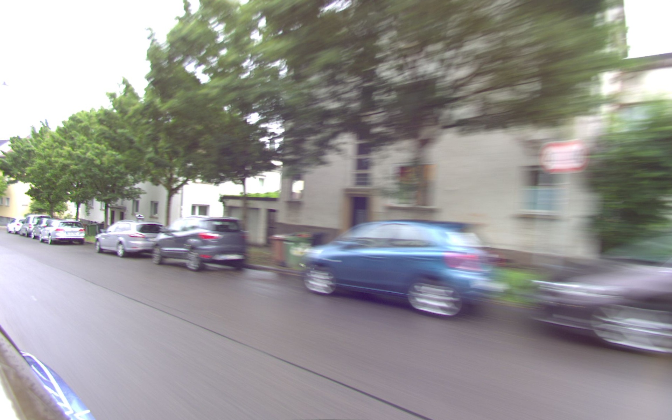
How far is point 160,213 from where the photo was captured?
1045 inches

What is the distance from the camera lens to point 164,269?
429 inches

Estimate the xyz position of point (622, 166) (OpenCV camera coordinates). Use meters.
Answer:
(8.20, -1.16, 9.82)

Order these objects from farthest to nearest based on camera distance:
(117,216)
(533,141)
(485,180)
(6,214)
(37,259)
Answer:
(6,214) → (117,216) → (37,259) → (485,180) → (533,141)

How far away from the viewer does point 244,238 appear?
36.3 feet

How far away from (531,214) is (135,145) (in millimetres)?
16856

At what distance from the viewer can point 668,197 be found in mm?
9292

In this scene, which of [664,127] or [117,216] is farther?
[117,216]

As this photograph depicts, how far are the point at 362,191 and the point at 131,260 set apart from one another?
955 centimetres

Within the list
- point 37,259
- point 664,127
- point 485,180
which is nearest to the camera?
point 664,127

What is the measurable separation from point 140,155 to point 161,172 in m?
1.29

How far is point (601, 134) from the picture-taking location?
931cm

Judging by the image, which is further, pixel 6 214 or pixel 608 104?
pixel 6 214

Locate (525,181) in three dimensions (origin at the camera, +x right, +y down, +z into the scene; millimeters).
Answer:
(5733, -782, 10286)

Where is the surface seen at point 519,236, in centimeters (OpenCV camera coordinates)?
(560, 79, 1034)

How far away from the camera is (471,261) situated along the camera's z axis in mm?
5186

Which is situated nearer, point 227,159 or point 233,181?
point 227,159

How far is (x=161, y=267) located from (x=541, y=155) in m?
12.2

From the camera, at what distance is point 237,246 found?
1077 centimetres

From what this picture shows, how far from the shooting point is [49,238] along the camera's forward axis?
21.0m

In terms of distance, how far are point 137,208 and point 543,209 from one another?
102 feet

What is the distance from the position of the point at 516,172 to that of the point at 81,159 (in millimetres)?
23614

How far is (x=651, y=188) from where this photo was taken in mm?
8124
